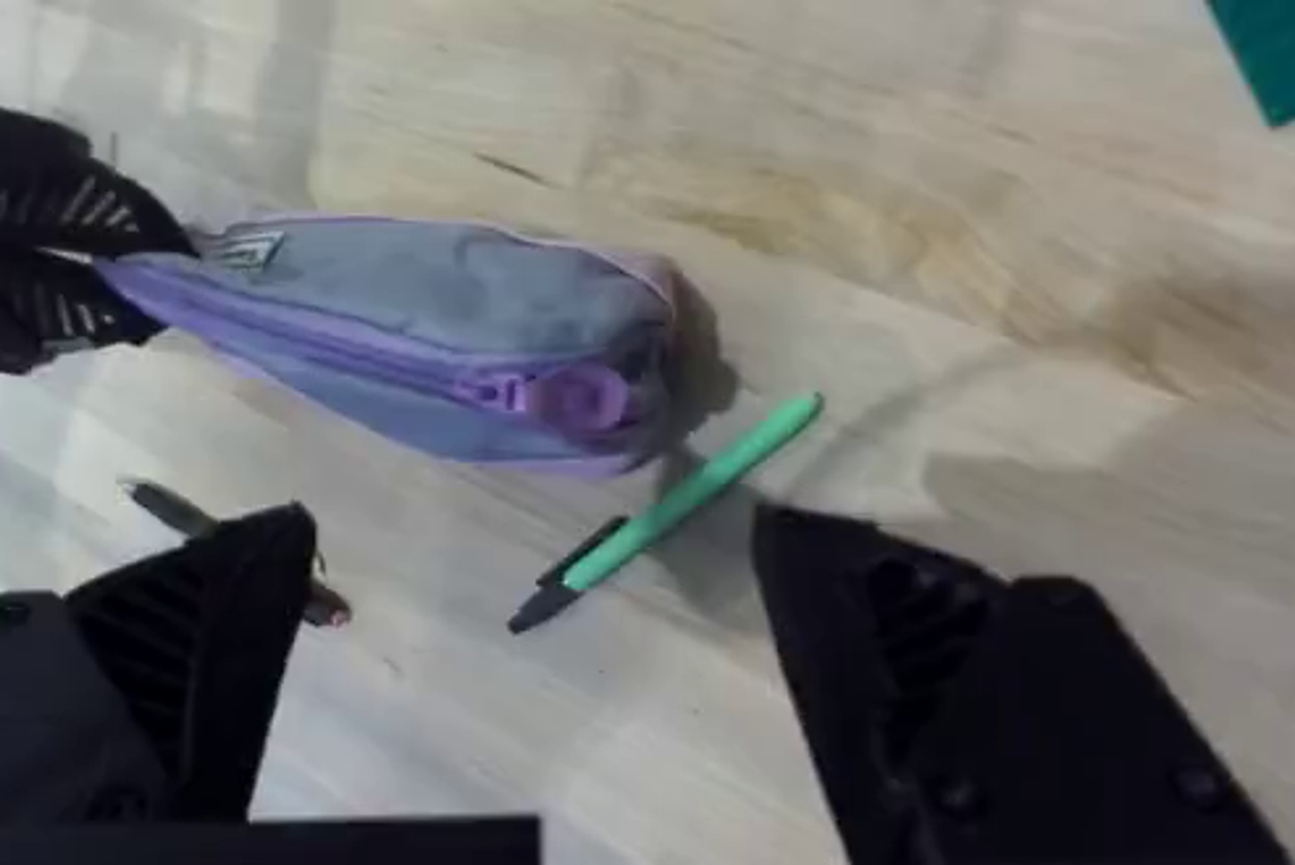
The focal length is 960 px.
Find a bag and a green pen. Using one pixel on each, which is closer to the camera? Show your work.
Bag: at (476, 337), depth ≈ 28.1 cm
Green pen: at (634, 535), depth ≈ 34.9 cm
Comparison: 28.1 < 34.9
Closer to the camera: bag
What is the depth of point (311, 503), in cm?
42.7
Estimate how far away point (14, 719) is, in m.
0.120
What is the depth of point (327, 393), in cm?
32.0
